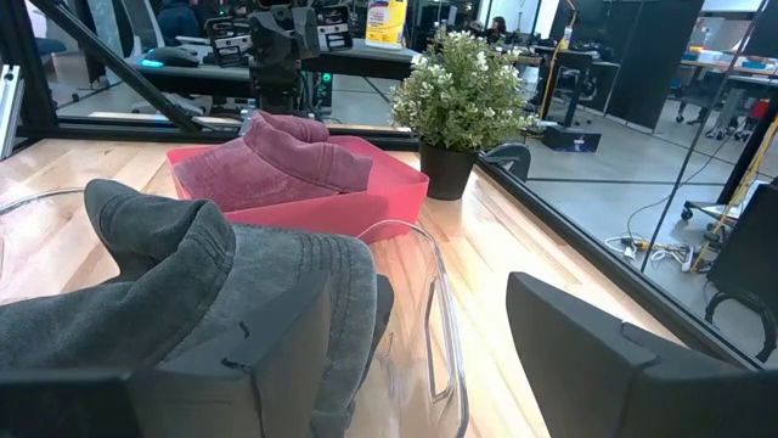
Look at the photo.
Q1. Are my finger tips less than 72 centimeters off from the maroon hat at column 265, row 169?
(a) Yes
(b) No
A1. (a) Yes

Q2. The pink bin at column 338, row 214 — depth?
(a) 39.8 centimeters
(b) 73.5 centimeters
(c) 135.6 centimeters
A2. (a) 39.8 centimeters

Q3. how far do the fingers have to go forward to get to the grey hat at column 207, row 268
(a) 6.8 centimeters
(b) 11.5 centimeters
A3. (a) 6.8 centimeters

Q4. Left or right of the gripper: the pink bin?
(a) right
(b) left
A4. (b) left

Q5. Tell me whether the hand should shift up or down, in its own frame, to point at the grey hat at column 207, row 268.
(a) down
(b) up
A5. (a) down

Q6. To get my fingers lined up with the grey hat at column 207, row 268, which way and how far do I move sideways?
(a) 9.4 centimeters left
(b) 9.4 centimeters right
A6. (a) 9.4 centimeters left

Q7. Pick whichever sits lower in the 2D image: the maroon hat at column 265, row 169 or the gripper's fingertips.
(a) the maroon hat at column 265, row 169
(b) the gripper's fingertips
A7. (b) the gripper's fingertips

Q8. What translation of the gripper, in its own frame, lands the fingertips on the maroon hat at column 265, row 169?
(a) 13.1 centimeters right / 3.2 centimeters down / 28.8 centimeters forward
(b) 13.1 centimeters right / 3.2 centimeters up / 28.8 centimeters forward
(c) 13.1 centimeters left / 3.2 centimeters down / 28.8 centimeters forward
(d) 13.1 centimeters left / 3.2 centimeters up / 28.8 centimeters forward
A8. (c) 13.1 centimeters left / 3.2 centimeters down / 28.8 centimeters forward

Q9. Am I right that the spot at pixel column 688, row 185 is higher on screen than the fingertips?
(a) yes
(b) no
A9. (a) yes

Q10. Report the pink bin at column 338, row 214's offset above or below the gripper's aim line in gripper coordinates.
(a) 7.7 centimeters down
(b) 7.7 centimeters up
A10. (a) 7.7 centimeters down

